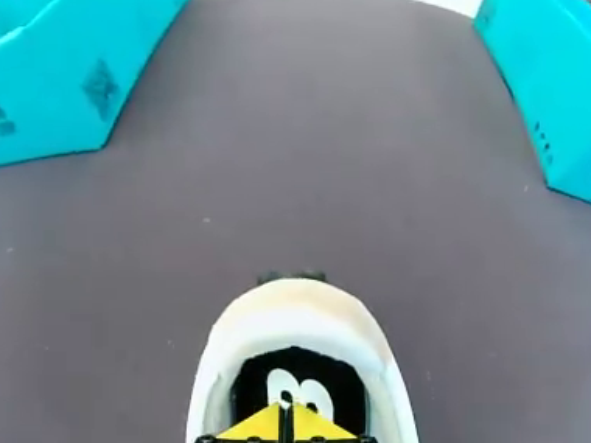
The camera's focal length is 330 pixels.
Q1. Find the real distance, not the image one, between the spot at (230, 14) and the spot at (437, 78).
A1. 25.3 centimetres

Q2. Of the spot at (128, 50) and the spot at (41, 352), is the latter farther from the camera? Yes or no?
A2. no

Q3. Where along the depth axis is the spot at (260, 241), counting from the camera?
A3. 21.5 centimetres

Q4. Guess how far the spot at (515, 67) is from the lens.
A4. 28.7 centimetres

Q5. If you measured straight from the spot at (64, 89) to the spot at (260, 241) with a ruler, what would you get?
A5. 19.6 centimetres

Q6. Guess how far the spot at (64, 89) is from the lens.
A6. 19.2 centimetres

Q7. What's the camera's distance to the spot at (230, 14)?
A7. 34.9 centimetres

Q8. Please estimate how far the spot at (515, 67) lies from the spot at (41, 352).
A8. 53.4 centimetres

